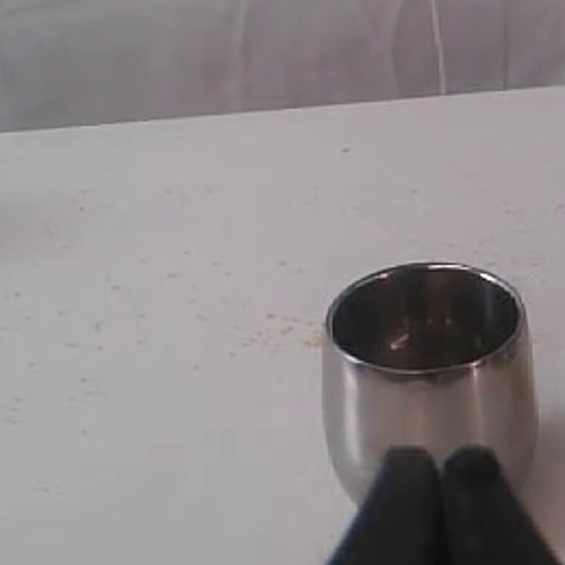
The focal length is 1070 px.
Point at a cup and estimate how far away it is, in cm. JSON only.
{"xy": [424, 353], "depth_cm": 38.7}
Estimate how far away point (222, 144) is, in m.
0.693
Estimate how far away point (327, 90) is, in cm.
79.2
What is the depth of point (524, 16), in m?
0.770
